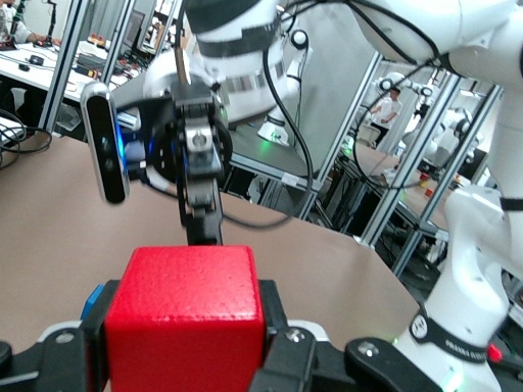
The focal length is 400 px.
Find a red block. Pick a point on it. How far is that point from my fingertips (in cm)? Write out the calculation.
Where the fingertips would meet: pixel (189, 301), depth ≈ 16.4 cm
Red block: pixel (187, 315), depth ≈ 12.3 cm
Forward = object depth − fingertip depth = 12.3 − 16.4 = -4.1 cm
Right of the fingertips ≈ 0.2 cm
Down from the fingertips ≈ -1.1 cm
Straight-line distance = √(forward² + right² + down²) = √((-4.1)² + 0.2² + (-1.1)²) = 4.2 cm
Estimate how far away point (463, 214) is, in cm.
71.4
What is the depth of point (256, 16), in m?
0.400
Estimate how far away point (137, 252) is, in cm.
15.9
